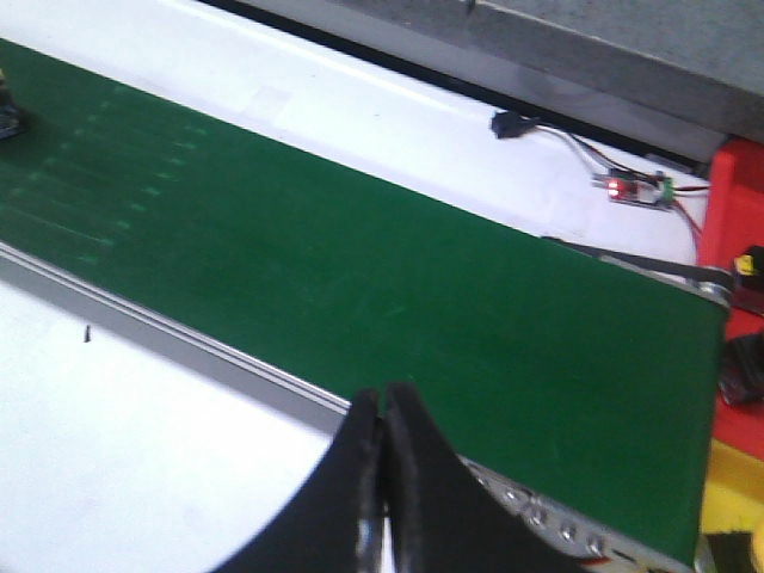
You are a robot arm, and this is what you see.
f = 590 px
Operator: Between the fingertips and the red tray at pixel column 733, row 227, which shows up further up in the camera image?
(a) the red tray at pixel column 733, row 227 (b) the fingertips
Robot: a
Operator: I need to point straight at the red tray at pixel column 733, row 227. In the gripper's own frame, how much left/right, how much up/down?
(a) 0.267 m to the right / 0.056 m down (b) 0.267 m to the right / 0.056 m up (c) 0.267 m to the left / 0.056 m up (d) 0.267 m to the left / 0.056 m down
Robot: a
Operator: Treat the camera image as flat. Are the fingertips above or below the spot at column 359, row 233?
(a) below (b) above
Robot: a
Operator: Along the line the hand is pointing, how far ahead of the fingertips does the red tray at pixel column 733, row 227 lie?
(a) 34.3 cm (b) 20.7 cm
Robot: a
